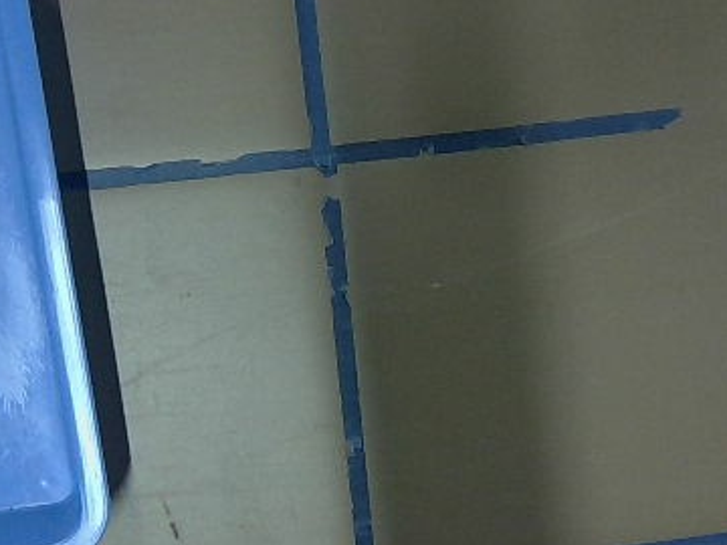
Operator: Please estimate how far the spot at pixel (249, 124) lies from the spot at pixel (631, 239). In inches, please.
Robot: 8 inches
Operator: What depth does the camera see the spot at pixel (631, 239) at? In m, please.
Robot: 0.50 metres
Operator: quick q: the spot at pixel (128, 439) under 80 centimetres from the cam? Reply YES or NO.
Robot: YES
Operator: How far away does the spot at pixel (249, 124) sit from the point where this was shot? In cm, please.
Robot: 47 centimetres
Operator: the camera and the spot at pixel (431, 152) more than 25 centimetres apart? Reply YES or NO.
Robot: YES
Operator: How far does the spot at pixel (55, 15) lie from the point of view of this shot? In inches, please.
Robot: 18 inches
